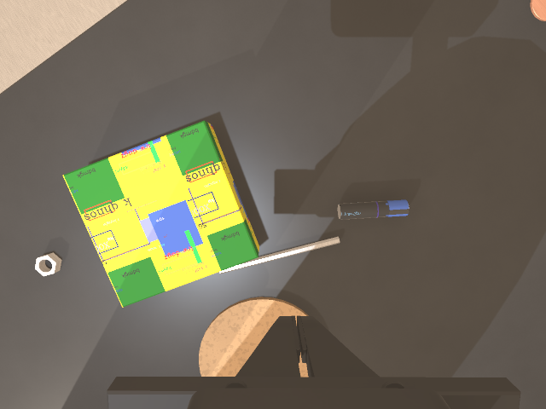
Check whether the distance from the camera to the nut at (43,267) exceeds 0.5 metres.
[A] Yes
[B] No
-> B
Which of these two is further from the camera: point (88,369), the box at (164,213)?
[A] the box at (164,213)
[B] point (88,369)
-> B
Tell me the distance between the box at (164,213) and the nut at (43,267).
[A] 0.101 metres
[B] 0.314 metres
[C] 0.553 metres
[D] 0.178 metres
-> A
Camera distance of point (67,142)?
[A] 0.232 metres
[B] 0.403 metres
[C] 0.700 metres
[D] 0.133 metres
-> A
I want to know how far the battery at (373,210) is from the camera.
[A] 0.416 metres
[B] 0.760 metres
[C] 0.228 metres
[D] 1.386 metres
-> C
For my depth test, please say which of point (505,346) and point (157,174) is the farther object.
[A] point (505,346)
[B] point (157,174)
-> A
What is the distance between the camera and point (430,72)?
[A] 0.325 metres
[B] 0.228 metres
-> B
